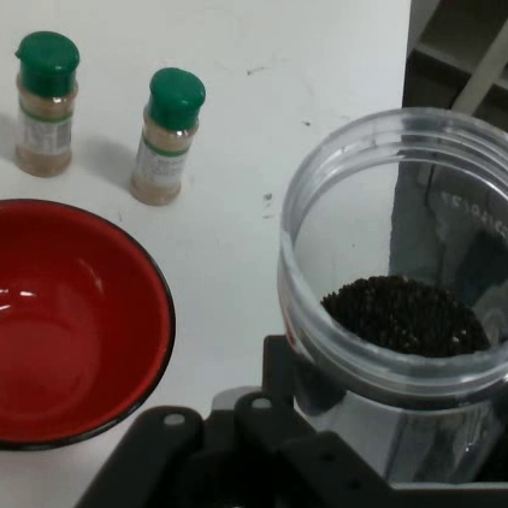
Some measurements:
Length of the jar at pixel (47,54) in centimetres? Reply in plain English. Looks like 10.2 cm.
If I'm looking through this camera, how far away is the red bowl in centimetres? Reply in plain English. About 45.0 cm from the camera.
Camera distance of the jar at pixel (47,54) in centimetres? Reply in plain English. 44.1 cm or so.
